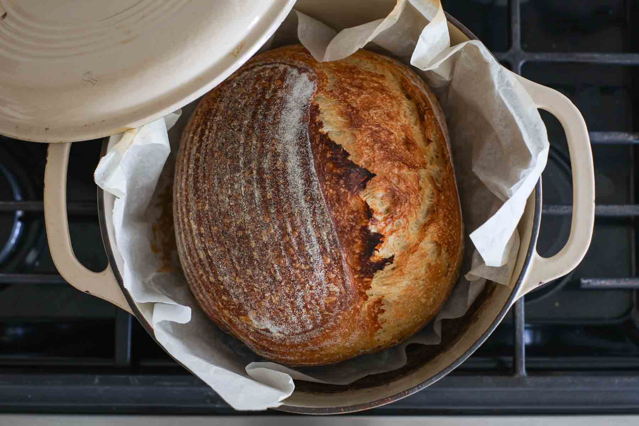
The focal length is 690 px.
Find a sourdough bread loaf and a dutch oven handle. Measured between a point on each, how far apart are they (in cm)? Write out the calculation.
Sourdough bread loaf: pixel (319, 206), depth ~ 40.3 cm
Dutch oven handle: pixel (578, 188), depth ~ 40.4 cm
Difference in the image plane ~ 15.1 cm
Depth difference = 40.4 - 40.3 = 0.1 cm
Straight-line distance = sqrt(difference in the image plane**2 + depth difference**2) = sqrt(15.1**2 + 0.1**2) = 15.1 cm
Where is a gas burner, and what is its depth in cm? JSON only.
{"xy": [552, 222], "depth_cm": 49.9}
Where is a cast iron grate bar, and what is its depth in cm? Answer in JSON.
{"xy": [519, 338], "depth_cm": 45.3}
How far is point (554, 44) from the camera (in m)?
0.514
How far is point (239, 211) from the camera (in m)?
0.409
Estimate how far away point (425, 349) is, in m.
0.456
